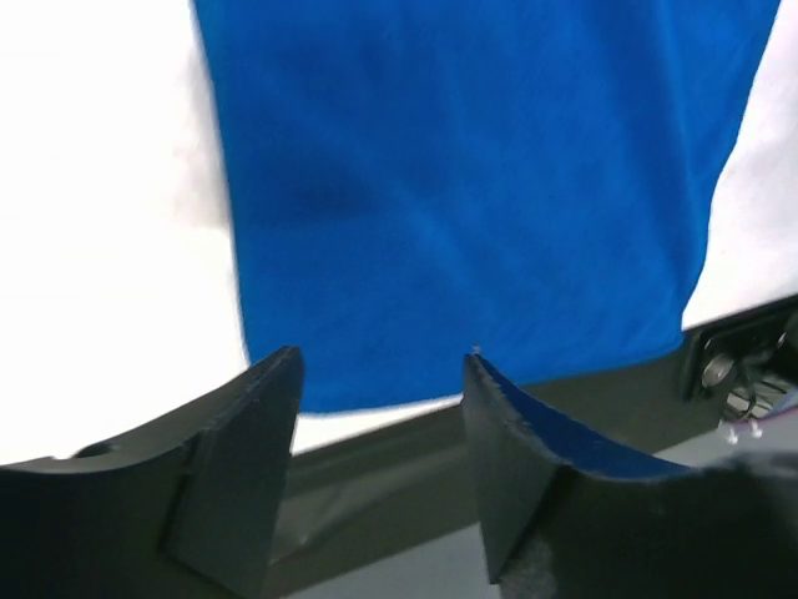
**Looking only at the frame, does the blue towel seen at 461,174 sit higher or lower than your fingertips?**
In the frame, the blue towel seen at 461,174 appears higher than the fingertips.

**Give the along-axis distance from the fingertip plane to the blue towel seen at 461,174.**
Something like 12.1 centimetres.

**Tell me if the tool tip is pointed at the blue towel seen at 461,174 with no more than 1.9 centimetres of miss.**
no

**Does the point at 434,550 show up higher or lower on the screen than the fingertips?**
In the image, the point at 434,550 appears lower than the fingertips.

